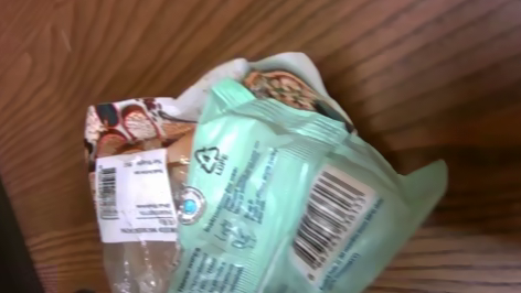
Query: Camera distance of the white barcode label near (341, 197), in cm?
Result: Looks like 9.4 centimeters.
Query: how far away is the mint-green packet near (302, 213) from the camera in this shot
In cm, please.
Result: The camera is 10.0 centimeters from the mint-green packet near (302, 213).
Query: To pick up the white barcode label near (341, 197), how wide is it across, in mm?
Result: Around 14 millimeters across.
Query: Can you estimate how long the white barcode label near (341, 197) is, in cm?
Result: Best guess, 2.8 centimeters.
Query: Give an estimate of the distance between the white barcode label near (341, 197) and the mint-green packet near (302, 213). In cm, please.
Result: approx 1.2 centimeters
